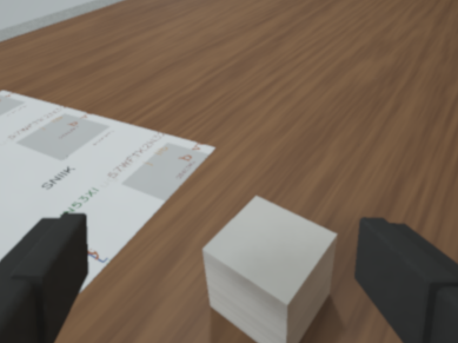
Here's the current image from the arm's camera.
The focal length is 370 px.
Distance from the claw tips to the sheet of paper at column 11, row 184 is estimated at 0.222 m.
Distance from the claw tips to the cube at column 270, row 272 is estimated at 0.042 m.
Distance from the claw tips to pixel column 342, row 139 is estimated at 0.199 m.
